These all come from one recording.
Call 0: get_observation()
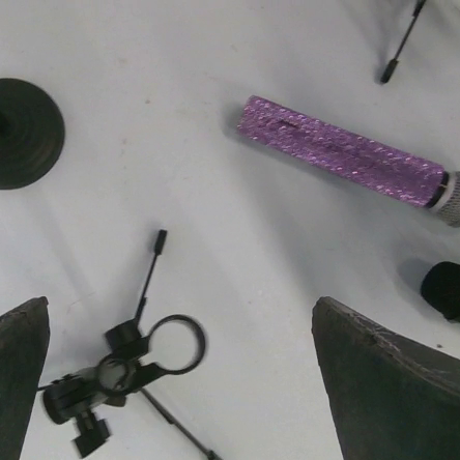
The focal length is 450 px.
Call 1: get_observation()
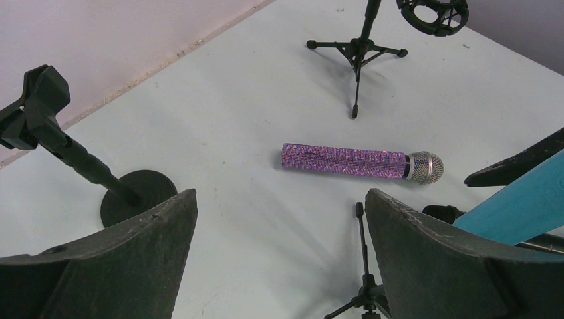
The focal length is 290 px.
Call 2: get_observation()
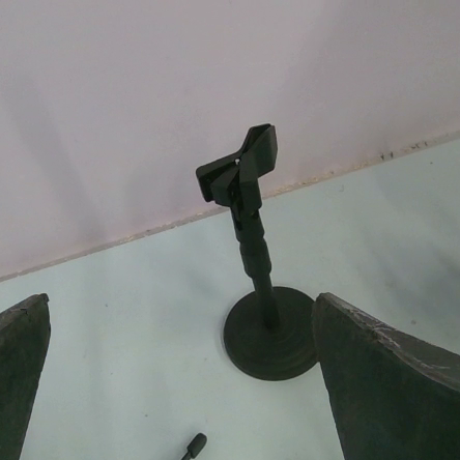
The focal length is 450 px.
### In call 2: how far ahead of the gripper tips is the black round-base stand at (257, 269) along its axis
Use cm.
15.9 centimeters

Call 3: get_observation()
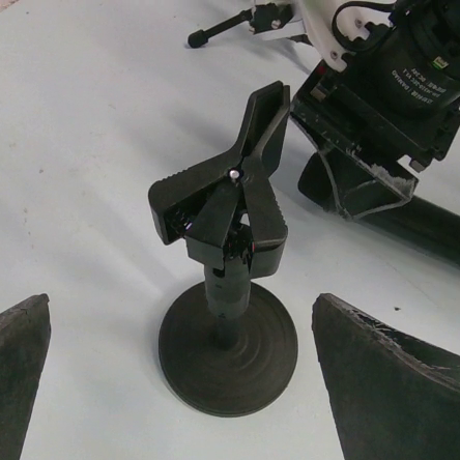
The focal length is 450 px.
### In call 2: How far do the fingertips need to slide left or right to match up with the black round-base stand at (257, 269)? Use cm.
6.6 centimeters right

